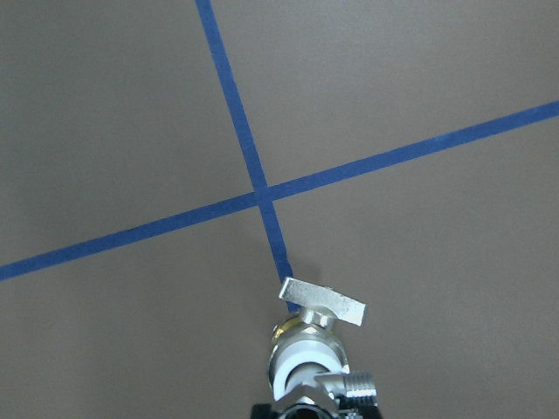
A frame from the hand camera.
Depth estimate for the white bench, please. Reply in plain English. I don't see any white bench in this image.
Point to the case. I don't see any case in this image.
